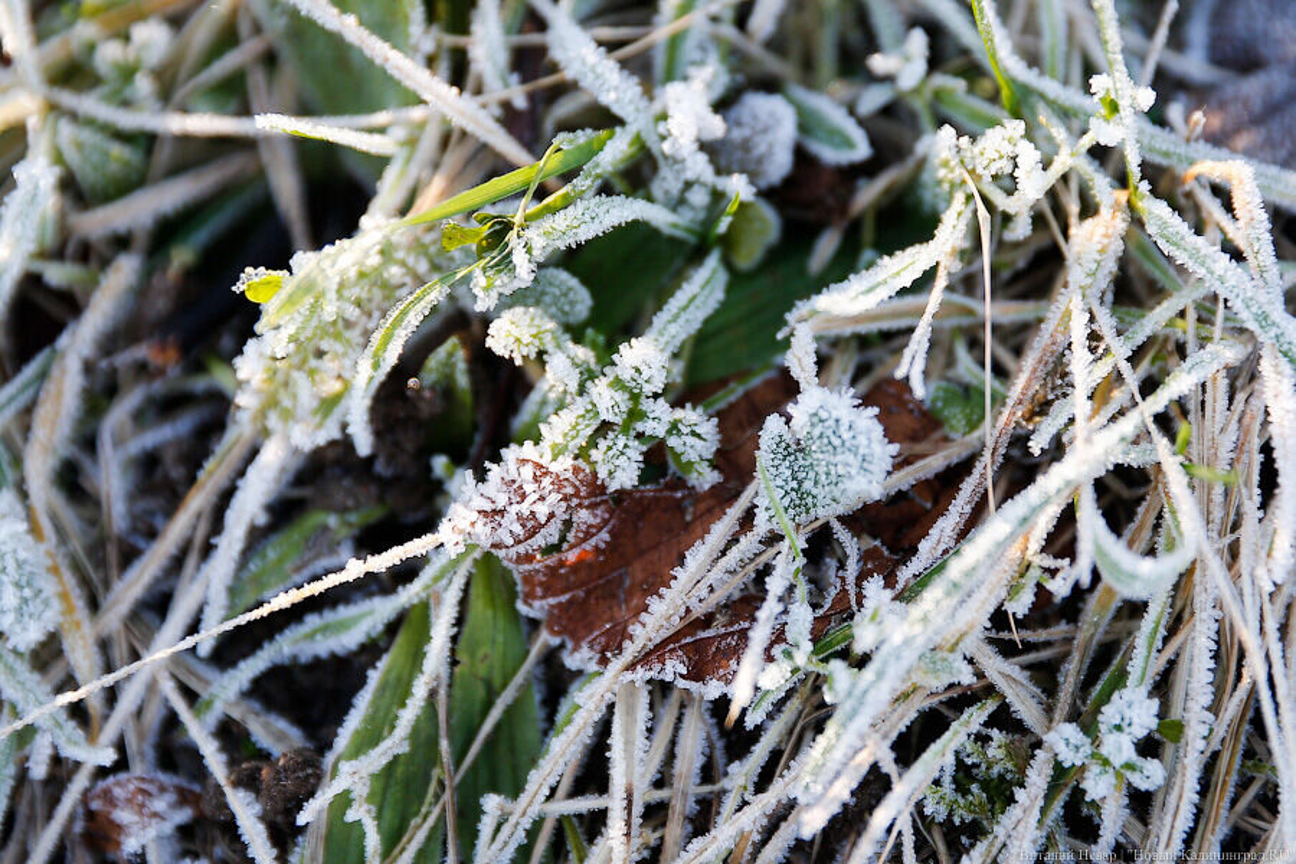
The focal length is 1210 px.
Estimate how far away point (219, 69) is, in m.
0.188
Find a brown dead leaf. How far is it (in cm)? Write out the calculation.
Position in the image: (676, 522)
Endpoints: (533, 612), (943, 439)
Size in pixels = sqrt((943 - 533)^2 + (612 - 439)^2) = 445 px
Actual size: about 5.8 cm
Depth = focal length * actual size / size in pixels = 1210 * 5.8 / 445 = 15.8 cm
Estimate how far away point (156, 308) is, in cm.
18.1
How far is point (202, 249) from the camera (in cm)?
18.7
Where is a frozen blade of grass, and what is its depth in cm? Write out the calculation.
Position in the image: (975, 585)
Endpoints: (798, 797), (1221, 343)
Size in pixels = sqrt((1221 - 798)^2 + (797 - 343)^2) = 621 px
Actual size: about 6.9 cm
Depth = focal length * actual size / size in pixels = 1210 * 6.9 / 621 = 13.4 cm
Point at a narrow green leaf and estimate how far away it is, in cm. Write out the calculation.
Position in the image: (511, 182)
Endpoints: (402, 225), (609, 136)
Size in pixels = sqrt((609 - 402)^2 + (225 - 136)^2) = 225 px
Actual size: about 2.8 cm
Depth = focal length * actual size / size in pixels = 1210 * 2.8 / 225 = 15.1 cm
